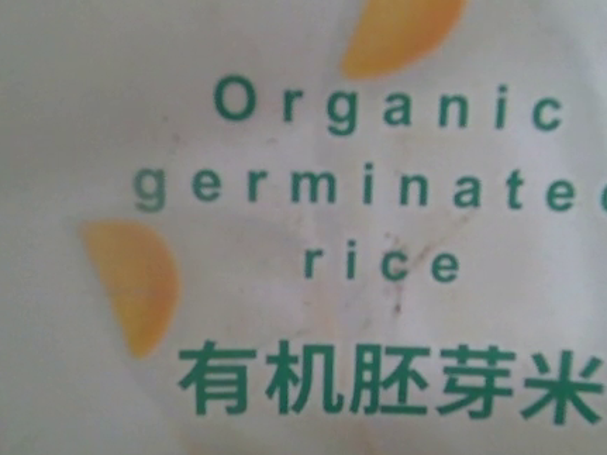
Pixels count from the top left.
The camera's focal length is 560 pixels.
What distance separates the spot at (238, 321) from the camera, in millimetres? Approximately 85 millimetres.
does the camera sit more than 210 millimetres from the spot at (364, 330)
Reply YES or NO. NO
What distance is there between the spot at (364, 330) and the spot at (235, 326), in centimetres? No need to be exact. roughly 2 centimetres
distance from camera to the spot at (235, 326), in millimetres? Roughly 85 millimetres from the viewpoint.
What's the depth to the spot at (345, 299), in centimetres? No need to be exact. Roughly 8 centimetres.
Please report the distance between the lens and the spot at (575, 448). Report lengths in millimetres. Roughly 85 millimetres.
